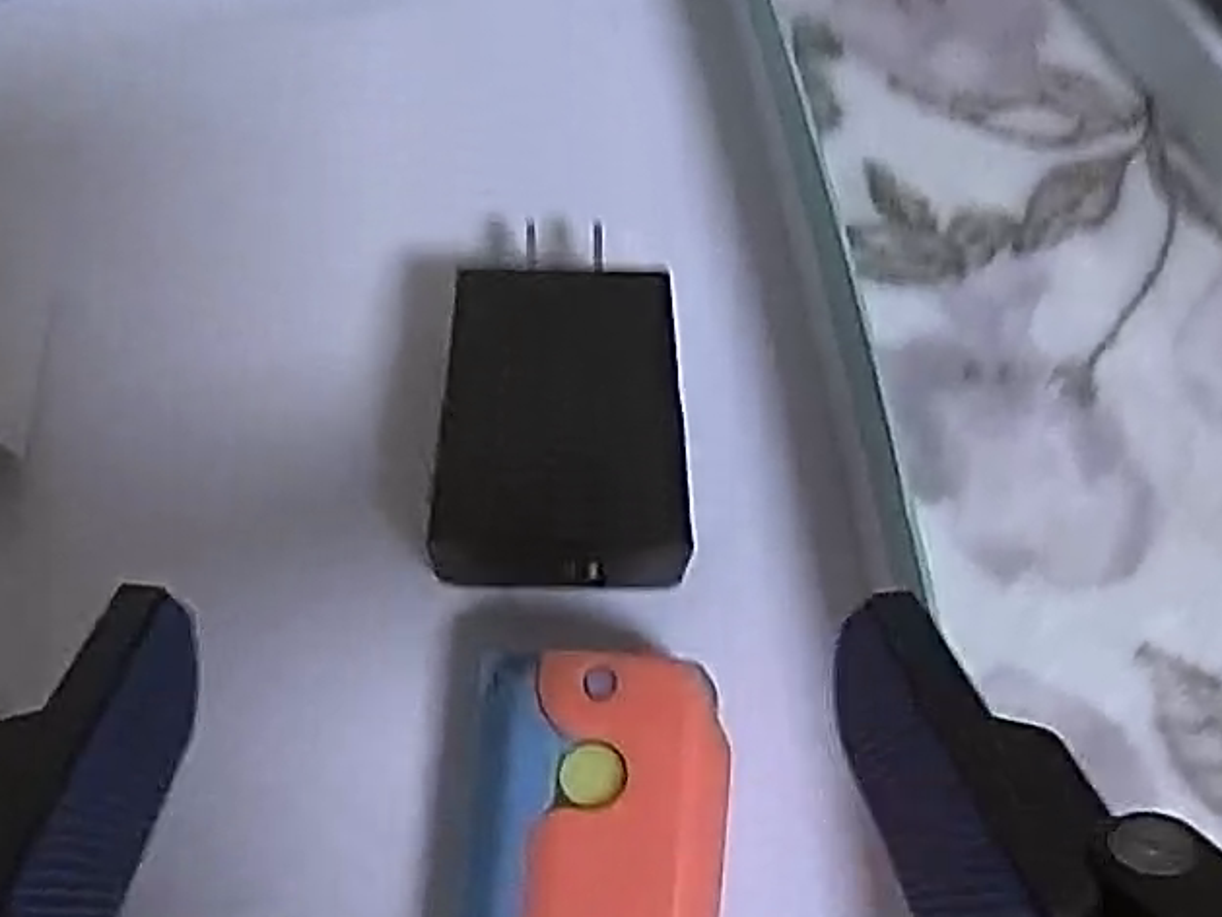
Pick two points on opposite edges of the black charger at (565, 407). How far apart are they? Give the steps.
Real span ≈ 3.9 cm
Edge pixels: (439, 405), (682, 409)
Apparent span = sqrt((682 - 439)^2 + (409 - 405)^2) = 243 px
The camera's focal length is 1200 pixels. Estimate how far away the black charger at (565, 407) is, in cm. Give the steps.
Distance = focal length * real span / apparent span = 1200 * 3.9 / 243 = 19.3 cm
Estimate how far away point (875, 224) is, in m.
0.24
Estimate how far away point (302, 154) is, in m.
0.25
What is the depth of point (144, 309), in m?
0.24
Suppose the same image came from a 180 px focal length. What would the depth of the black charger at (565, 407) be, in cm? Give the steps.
Distance = focal length * real span / apparent span = 180 * 3.9 / 243 = 2.9 cm
